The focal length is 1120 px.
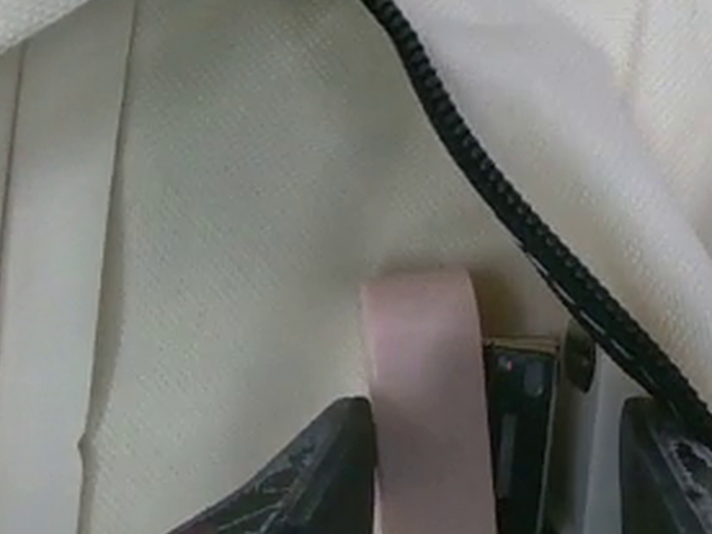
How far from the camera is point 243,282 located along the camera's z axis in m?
0.169

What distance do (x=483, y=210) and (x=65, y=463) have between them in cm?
7.1

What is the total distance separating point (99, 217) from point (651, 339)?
0.080 m

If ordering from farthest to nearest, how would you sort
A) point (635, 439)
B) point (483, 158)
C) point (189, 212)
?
point (189, 212) → point (483, 158) → point (635, 439)

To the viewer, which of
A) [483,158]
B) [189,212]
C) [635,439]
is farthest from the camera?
[189,212]

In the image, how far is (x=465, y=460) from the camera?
15.2cm

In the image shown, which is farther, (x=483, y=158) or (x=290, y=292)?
(x=290, y=292)

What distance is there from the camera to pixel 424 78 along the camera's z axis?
15.1 cm

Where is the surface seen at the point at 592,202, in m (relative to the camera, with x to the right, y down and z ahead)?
(0.032, -0.009, 0.148)

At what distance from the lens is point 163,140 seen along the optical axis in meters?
0.167

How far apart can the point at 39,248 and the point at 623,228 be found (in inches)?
3.21

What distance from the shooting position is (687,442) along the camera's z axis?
12.2cm

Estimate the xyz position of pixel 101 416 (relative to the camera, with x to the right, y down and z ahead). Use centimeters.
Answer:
(-3.6, 2.2, 16.9)

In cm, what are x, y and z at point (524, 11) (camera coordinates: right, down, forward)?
(2.5, -3.8, 16.3)

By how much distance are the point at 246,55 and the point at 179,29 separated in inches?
0.40

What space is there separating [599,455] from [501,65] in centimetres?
5.6

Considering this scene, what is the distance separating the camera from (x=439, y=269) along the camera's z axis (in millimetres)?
161

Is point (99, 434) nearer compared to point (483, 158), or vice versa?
point (483, 158)

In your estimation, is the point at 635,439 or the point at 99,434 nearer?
the point at 635,439

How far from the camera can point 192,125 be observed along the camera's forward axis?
0.550ft

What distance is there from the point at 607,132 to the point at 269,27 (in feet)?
0.171

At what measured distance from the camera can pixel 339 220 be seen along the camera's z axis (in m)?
0.169

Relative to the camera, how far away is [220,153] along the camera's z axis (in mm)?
168
